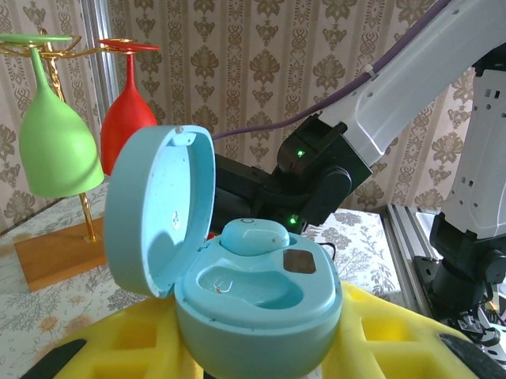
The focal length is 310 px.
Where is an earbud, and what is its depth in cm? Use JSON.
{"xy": [248, 237], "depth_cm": 9.7}
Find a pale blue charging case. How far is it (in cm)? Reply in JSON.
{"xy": [257, 291], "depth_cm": 8.3}
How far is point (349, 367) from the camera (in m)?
0.064
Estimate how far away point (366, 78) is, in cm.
28.4
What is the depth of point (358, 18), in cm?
60.9
